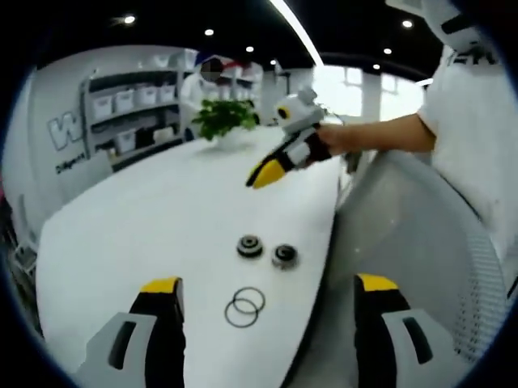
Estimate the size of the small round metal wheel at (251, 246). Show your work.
Actual span ~ 4.1 cm
Opposite edges: (237, 246), (262, 246)
Span in pixels = 262 - 237 = 25 px
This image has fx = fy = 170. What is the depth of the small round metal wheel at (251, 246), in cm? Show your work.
Distance from the camera = focal length * actual span / span in pixels = 170 * 4.1 / 25 = 27.9 cm
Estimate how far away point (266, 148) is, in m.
0.92
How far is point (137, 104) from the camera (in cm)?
144.0
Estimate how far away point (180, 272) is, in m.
0.24
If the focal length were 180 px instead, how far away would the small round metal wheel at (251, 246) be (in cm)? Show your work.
Distance from the camera = focal length * actual span / span in pixels = 180 * 4.1 / 25 = 29.5 cm
